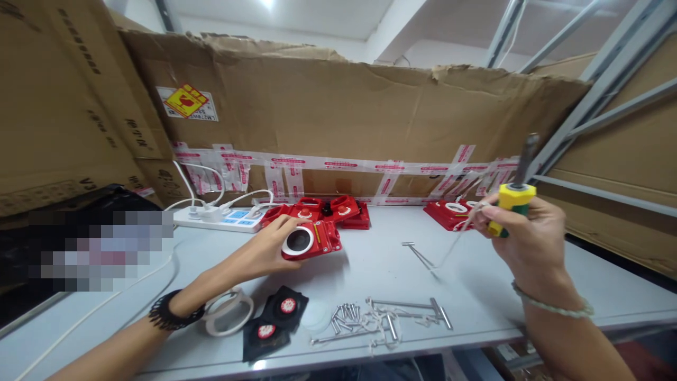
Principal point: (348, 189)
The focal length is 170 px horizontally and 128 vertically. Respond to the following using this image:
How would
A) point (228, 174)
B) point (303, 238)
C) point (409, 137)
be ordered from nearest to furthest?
1. point (303, 238)
2. point (409, 137)
3. point (228, 174)

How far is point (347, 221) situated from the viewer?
0.438 m

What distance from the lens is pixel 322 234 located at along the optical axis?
0.273 meters

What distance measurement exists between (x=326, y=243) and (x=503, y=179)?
2.106 feet

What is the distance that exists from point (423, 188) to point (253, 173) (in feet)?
1.650

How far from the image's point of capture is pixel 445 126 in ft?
1.314

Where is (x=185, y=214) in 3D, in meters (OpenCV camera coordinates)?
(-0.410, 0.085, 0.419)

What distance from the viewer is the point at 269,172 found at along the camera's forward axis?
1.439ft

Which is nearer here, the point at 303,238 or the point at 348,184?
the point at 303,238

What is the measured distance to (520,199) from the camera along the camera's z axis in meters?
0.141

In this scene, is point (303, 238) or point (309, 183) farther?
point (309, 183)

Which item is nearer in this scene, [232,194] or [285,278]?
[285,278]

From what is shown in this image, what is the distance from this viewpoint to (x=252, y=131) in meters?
0.379

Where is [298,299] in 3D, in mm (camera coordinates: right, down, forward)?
(-75, 216, 249)

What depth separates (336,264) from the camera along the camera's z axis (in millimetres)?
321

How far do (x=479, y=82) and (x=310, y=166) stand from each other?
17.27 inches

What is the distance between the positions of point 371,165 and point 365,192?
0.413 feet

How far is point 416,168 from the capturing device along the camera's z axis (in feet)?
1.524

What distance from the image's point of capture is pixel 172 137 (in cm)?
38.8

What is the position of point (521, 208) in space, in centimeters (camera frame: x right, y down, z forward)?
(15.8, 2.3, 15.3)

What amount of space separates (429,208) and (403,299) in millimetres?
359

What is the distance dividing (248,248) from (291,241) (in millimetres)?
61

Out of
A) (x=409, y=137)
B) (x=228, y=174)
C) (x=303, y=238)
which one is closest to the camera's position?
(x=303, y=238)
